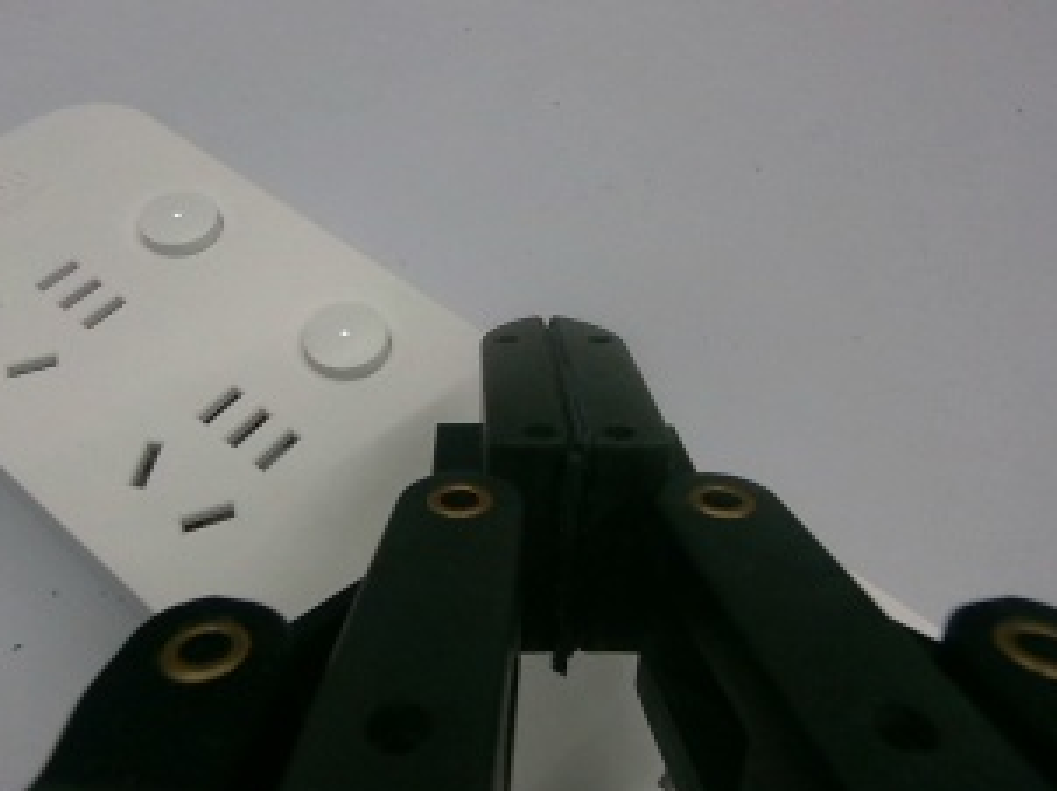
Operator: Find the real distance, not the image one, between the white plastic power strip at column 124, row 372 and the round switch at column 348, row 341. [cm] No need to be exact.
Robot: 4 cm
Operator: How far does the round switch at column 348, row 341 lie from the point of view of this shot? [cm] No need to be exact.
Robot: Depth: 12 cm.
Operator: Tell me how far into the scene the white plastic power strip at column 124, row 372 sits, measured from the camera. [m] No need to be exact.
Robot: 0.12 m, roughly.
